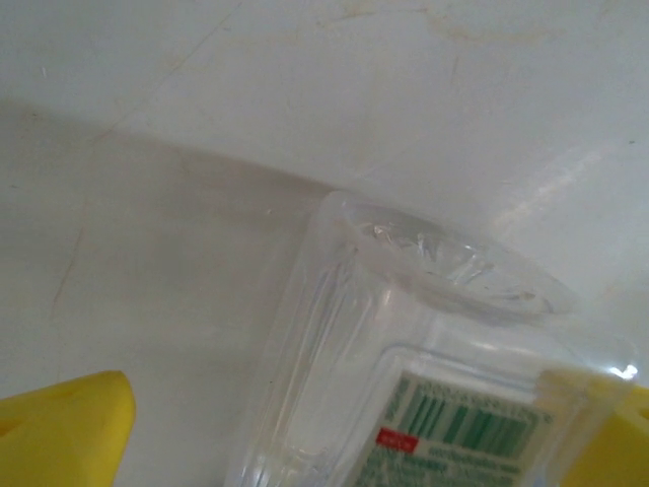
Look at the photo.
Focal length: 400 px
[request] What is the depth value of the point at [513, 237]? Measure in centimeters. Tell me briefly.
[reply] About 11.2 centimetres.
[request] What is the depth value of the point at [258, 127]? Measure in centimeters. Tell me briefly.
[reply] About 10.1 centimetres.
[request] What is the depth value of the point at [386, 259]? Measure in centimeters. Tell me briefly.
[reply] About 11.3 centimetres.
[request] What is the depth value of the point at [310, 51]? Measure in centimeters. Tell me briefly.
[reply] About 9.5 centimetres.
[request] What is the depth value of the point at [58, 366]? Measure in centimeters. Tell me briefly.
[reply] About 12.3 centimetres.
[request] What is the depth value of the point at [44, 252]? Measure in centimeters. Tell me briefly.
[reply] About 11.0 centimetres.
